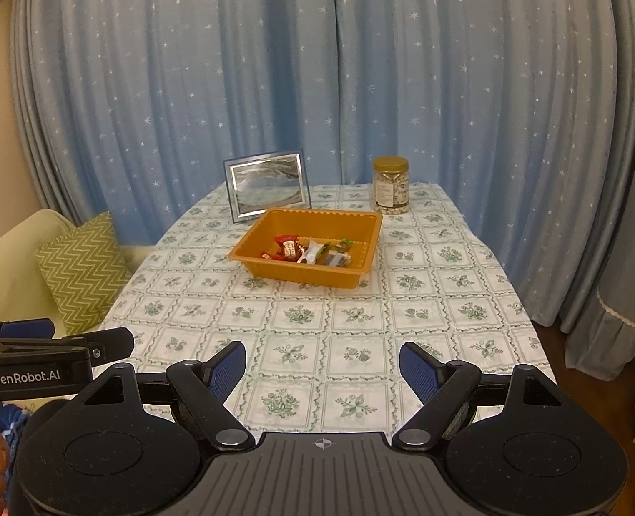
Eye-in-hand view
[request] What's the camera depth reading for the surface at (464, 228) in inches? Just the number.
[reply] 28.0
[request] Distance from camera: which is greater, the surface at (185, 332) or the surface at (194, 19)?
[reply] surface at (194, 19)
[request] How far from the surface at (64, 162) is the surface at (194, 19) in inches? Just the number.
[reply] 33.6
